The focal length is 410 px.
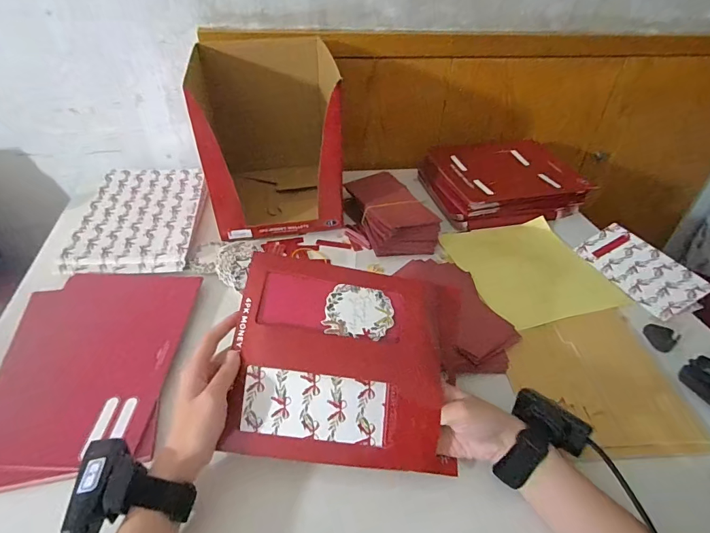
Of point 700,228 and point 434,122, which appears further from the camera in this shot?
point 700,228

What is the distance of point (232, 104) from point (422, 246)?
0.438m

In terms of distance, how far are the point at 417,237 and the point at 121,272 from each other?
44.2cm

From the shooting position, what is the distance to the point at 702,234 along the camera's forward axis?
1.208m

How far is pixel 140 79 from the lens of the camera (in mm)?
728

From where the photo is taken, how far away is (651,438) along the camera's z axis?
0.438 metres

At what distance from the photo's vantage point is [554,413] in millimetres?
402

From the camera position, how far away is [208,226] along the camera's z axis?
66.8 centimetres

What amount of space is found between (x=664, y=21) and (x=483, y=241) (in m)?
0.700

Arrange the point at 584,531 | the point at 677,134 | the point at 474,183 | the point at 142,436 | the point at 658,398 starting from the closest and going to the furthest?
the point at 584,531, the point at 142,436, the point at 658,398, the point at 474,183, the point at 677,134

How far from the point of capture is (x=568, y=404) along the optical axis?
1.515ft

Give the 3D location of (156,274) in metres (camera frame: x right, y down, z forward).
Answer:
(-0.284, 0.011, 0.584)

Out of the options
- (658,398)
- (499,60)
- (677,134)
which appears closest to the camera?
(658,398)

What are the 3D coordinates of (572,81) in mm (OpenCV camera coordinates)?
(479, -407, 895)

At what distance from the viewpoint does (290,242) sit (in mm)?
673

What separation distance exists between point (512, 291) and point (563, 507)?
0.976 feet

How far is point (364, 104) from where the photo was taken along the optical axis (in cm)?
83.1

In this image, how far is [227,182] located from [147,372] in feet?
0.910

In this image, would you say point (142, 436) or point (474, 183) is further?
point (474, 183)

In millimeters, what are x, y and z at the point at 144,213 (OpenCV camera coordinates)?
(-349, -87, 677)

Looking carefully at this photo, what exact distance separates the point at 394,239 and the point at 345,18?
16.94 inches

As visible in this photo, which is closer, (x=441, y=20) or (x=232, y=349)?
(x=232, y=349)

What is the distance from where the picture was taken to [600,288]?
62.2 cm
